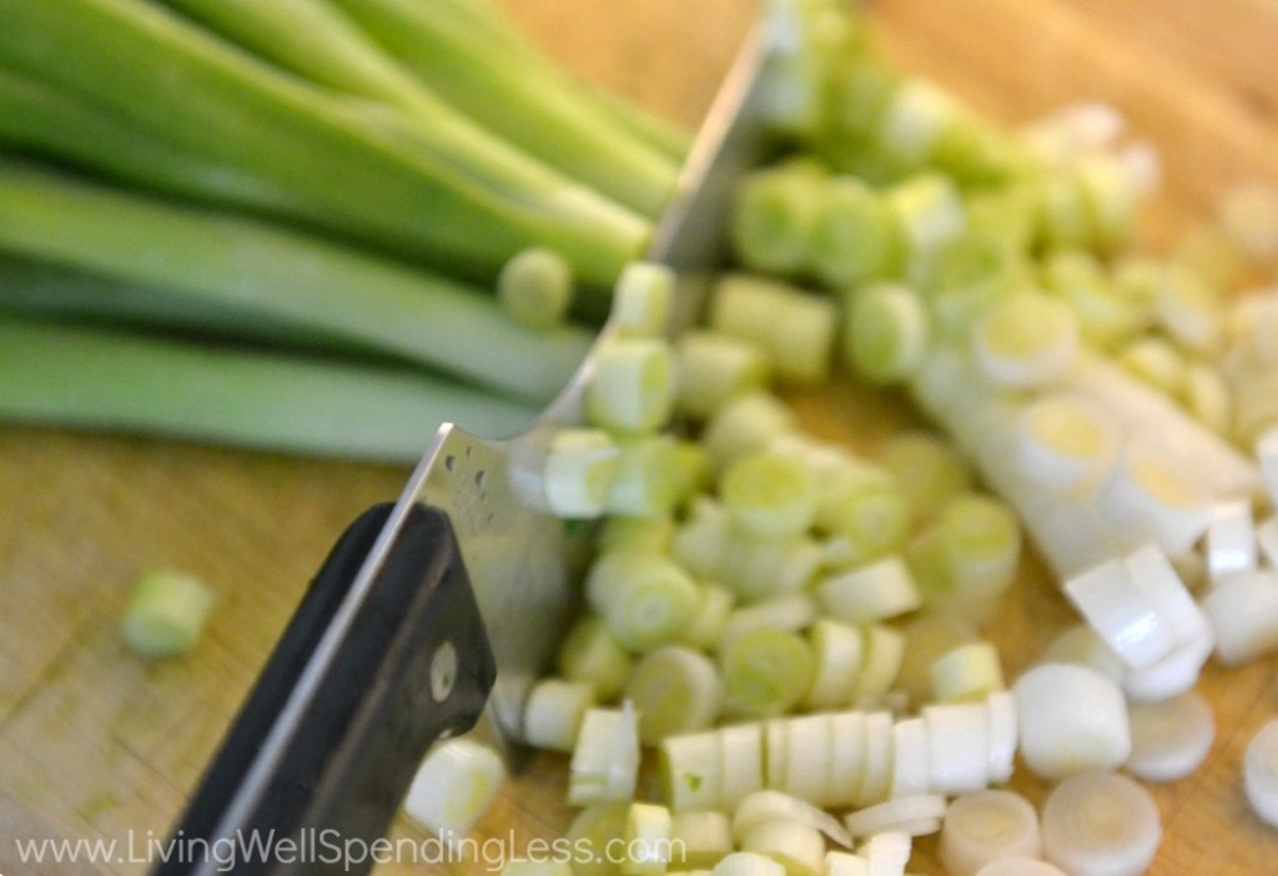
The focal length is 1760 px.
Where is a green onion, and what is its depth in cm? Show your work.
Location: (766, 671)
Edges: (726, 693), (810, 649)
Apparent size = sqrt((810 - 726)^2 + (693 - 649)^2) = 95 px
Physical size ≈ 1.1 cm
Depth = focal length * physical size / apparent size = 1760 * 1.1 / 95 = 20.4 cm
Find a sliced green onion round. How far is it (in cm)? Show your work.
Location: (1070, 720)
Edges: (1020, 676), (1121, 764)
Apparent size = sqrt((1121 - 1020)^2 + (764 - 676)^2) = 134 px
Physical size ≈ 1.4 cm
Depth = focal length * physical size / apparent size = 1760 * 1.4 / 134 = 18.4 cm
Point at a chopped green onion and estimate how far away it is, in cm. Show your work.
Location: (779, 323)
Edges: (714, 286), (833, 355)
Apparent size = sqrt((833 - 714)^2 + (355 - 286)^2) = 138 px
Physical size ≈ 1.8 cm
Depth = focal length * physical size / apparent size = 1760 * 1.8 / 138 = 23.0 cm
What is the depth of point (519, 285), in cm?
20.8
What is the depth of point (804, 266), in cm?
23.5
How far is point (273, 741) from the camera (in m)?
0.155
